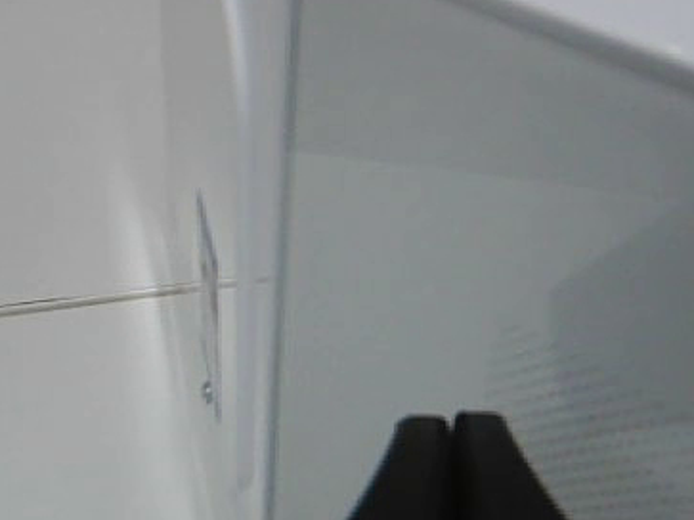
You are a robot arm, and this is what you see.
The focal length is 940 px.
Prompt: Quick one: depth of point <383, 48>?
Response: Estimated at 12.4cm.

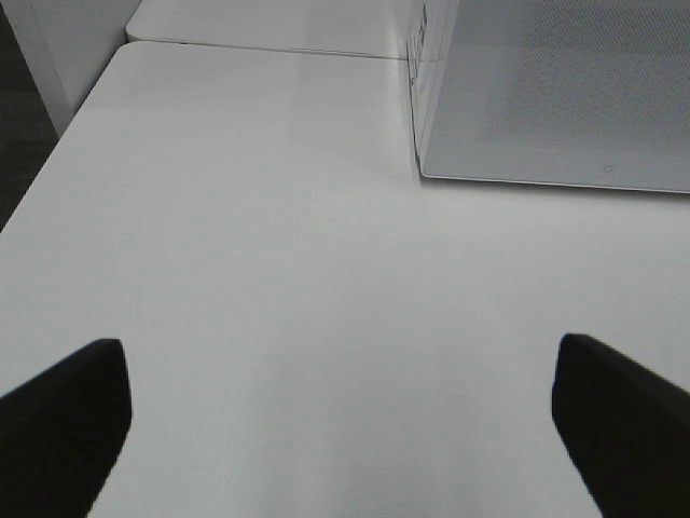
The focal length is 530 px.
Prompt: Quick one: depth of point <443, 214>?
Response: Estimated at 51.6cm.

